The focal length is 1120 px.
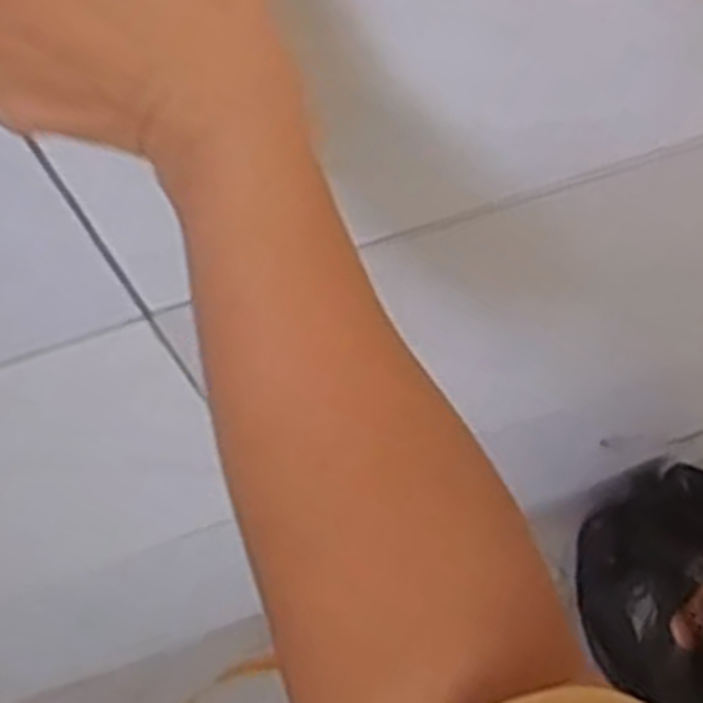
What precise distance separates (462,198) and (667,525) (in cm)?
78.1

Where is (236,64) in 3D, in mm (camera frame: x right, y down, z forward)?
(-32, -81, 316)

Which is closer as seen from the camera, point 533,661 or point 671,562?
point 533,661

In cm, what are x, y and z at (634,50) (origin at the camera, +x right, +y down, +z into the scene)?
(13.8, -14.7, 53.5)

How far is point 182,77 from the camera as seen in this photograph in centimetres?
31.3

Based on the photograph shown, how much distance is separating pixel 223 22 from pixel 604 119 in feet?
1.06

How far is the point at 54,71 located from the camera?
0.32 m

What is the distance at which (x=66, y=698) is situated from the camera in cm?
136.0

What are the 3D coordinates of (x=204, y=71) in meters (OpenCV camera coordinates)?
(-0.041, -0.078, 0.313)

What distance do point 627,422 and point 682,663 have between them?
0.891ft

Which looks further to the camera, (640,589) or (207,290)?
(640,589)

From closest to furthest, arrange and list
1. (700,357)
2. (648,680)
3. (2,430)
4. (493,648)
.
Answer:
(493,648) → (2,430) → (700,357) → (648,680)

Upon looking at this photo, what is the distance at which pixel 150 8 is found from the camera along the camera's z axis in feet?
1.00

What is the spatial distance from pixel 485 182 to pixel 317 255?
0.30m

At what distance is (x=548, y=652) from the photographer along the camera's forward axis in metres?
0.30

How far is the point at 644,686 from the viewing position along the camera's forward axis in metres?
1.18

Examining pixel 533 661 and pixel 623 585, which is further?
pixel 623 585

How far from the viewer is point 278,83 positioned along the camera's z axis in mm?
323

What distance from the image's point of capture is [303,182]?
1.065 feet

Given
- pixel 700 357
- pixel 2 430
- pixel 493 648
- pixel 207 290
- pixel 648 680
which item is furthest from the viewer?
pixel 648 680

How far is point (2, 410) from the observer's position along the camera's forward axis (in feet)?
2.39

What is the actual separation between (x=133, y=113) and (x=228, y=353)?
0.250ft

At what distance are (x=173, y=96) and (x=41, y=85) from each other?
40 mm
